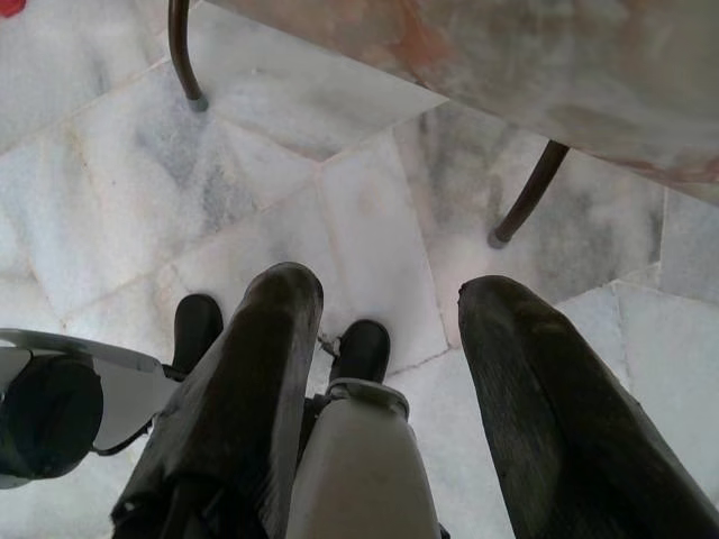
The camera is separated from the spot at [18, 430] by 29.0 centimetres.
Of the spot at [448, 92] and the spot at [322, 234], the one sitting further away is the spot at [322, 234].
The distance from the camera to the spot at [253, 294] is 8.1 centimetres.
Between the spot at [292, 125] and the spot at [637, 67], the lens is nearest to the spot at [637, 67].
